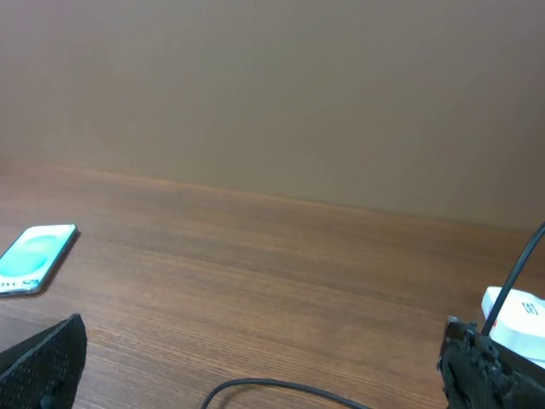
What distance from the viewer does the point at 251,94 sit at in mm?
591

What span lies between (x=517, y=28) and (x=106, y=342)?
0.596 meters

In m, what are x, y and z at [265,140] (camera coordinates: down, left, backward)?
(-0.107, 0.012, -0.617)

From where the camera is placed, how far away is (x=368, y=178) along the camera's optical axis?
1.965ft

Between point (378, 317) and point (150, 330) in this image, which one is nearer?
point (150, 330)

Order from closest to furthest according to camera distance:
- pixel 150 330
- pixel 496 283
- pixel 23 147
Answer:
pixel 150 330
pixel 496 283
pixel 23 147

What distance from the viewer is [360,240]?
52.2 centimetres

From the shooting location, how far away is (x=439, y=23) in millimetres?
487

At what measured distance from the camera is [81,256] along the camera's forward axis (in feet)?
1.491

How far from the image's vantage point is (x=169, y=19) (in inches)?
22.63

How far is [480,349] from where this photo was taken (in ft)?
0.261

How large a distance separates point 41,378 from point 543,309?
0.365 metres

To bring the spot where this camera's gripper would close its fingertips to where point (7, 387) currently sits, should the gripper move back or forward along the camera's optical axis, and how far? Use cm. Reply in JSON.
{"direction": "back", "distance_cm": 2.9}

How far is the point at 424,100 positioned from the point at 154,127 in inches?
17.70

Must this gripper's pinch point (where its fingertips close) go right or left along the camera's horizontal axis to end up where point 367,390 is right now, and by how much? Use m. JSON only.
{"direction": "right", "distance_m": 0.079}

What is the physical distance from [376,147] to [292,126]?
0.136 meters

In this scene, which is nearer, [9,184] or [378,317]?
[378,317]

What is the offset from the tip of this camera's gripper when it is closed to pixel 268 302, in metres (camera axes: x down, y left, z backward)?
(0.070, 0.002, -0.297)

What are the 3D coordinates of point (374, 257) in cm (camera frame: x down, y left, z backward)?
(6.9, -13.2, -48.3)

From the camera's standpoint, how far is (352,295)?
40.8 centimetres

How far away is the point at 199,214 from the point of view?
572 mm

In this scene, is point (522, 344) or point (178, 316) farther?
point (178, 316)

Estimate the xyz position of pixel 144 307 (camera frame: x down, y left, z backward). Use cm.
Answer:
(10.6, 13.2, -37.8)

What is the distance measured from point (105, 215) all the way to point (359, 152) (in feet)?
1.336

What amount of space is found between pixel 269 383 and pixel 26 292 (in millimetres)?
279

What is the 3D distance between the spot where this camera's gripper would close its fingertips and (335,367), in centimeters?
25.6

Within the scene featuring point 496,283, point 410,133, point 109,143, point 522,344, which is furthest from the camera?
point 109,143
